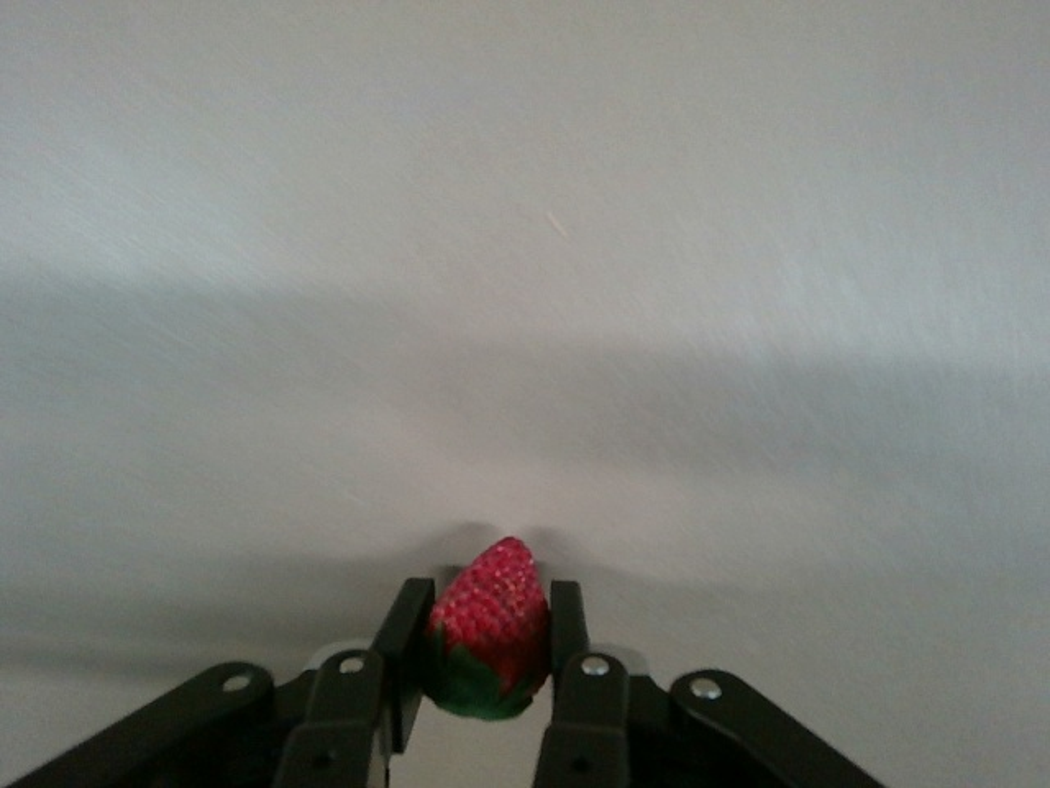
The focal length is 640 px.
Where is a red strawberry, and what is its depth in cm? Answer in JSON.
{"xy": [486, 665], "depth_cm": 12.9}
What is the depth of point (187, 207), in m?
0.155
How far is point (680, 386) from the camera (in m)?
0.166
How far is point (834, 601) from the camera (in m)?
0.175
